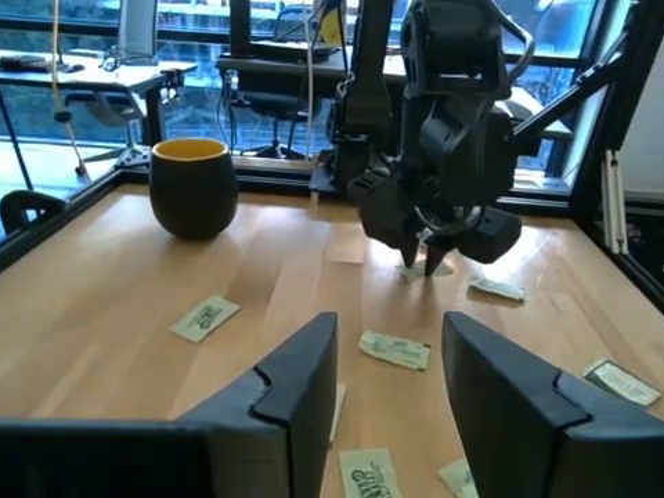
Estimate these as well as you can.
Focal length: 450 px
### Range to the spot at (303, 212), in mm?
approx. 654 mm

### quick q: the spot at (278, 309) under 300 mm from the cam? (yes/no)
no

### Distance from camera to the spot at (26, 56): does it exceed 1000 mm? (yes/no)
yes

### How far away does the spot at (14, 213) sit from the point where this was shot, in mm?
approx. 563 mm

